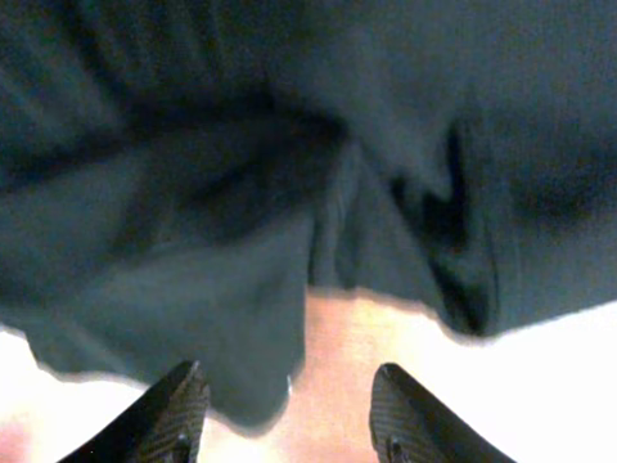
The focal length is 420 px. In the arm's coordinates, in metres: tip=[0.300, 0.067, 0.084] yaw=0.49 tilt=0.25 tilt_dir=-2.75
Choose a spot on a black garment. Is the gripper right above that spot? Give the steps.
Black garment: pixel (503, 133)
Where the gripper would land: (342, 229)
Gap right in the image ≈ 0.055 m
Gap up in the image ≈ 0.043 m
Image right, in the arm's axes = (cos(yaw), sin(yaw)) = (cos(0.49), sin(0.49)) = (0.882, 0.471)
Image up, in the arm's axes = (-sin(yaw), cos(yaw)) = (-0.471, 0.882)
Move = gap right * image right + gap up * image up = 0.055 * (0.882, 0.471) + 0.043 * (-0.471, 0.882) = (0.028, 0.064) m
Target = tip + move = (0.300, 0.067) + (0.028, 0.064) = (0.328, 0.131) m
Length of the move = sqrt(0.028^2 + 0.064^2) = 0.070 m
Lined up (within 0.02 m)? 0.070 >= 0.02, so no
